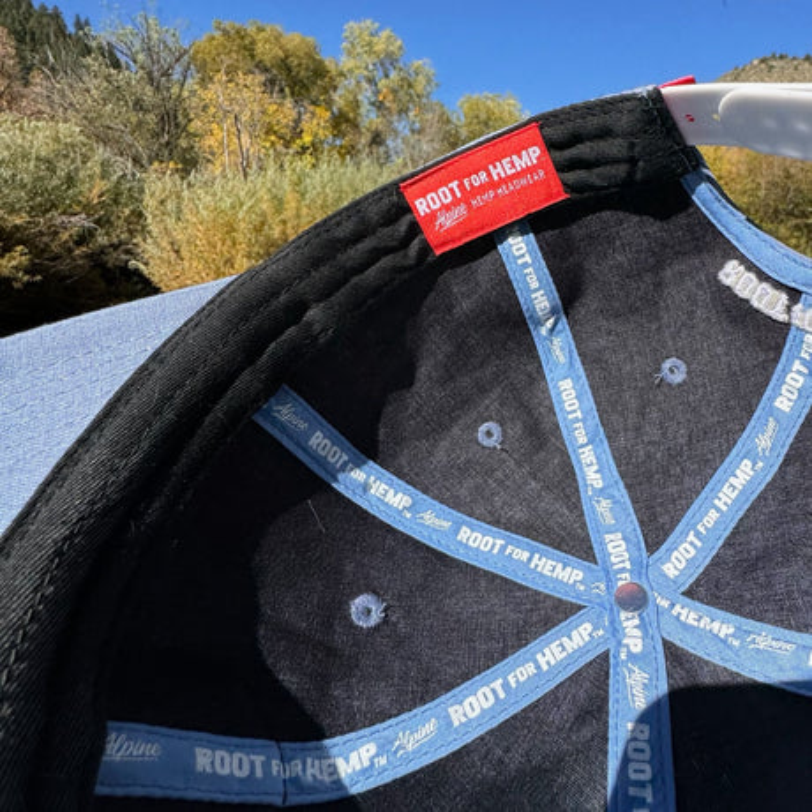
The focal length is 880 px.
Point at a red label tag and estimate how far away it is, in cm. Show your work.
Position in the image: (484, 189)
Opposite edges: (417, 219), (549, 159)
Span in pixels = √((549 - 417)² + (219 - 159)²) = 145 px
Actual span ≈ 4.4 cm
Distance = focal length · actual span / span in pixels = 880 · 4.4 / 145 = 26.7 cm
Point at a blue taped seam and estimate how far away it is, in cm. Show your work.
Position in the image: (369, 733)
Opposite edges: (101, 793), (606, 645)
Span in pixels = √((606 - 101)² + (793 - 645)²) = 526 px
Actual span ≈ 15.4 cm
Distance = focal length · actual span / span in pixels = 880 · 15.4 / 526 = 25.8 cm
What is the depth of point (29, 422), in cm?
30.6
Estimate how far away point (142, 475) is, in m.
0.223
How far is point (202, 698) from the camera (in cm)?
24.1
